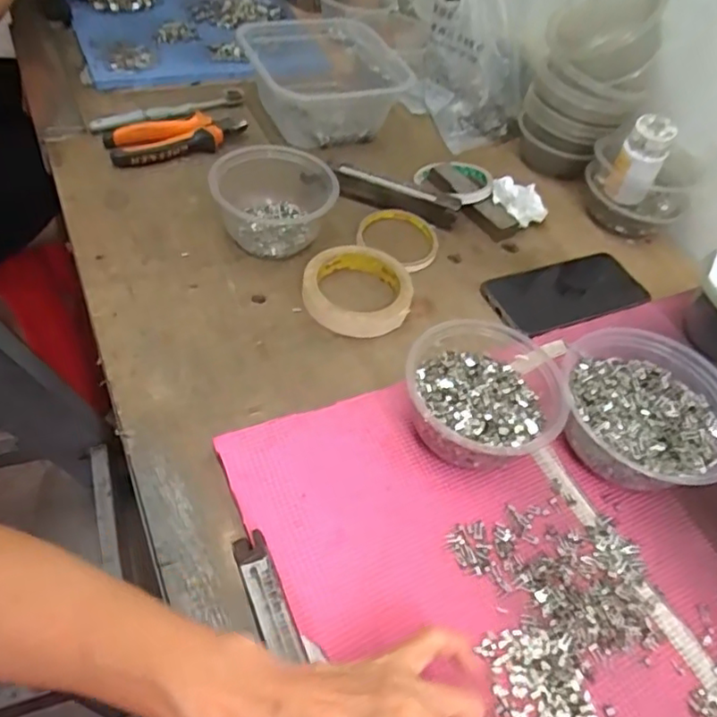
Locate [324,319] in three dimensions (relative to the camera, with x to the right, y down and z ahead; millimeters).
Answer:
(-30, -34, 533)

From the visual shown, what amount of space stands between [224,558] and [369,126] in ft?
1.70

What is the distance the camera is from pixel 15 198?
2.628ft

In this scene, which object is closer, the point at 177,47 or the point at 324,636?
the point at 324,636

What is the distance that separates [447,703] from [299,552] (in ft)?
0.46

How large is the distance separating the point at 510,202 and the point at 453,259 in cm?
9.5

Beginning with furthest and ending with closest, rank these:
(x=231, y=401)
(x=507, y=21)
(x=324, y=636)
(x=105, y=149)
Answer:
(x=507, y=21)
(x=105, y=149)
(x=231, y=401)
(x=324, y=636)

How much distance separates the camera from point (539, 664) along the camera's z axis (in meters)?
0.37

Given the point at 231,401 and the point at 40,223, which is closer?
the point at 231,401

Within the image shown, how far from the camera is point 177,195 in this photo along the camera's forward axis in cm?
62.4

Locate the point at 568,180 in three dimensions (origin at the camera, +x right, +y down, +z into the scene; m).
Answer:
(0.249, -0.212, 0.730)

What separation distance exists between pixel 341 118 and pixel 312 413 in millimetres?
397

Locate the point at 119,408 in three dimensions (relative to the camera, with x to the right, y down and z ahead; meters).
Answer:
(-0.179, 0.037, 0.460)

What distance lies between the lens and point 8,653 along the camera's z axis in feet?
0.97

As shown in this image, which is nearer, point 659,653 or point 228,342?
point 659,653

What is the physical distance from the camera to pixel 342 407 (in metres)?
0.48

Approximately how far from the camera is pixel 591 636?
38.8 centimetres

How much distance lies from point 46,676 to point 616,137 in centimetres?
69.8

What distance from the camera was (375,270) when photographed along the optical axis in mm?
587

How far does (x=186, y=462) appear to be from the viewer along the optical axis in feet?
1.45

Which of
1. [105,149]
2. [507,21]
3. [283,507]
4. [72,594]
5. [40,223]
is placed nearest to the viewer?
[72,594]

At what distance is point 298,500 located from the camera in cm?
42.2

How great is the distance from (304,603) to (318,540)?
4.2cm
